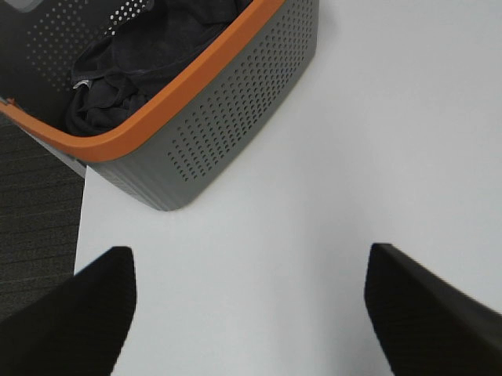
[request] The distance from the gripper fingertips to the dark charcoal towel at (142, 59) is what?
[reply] Around 0.428 m.
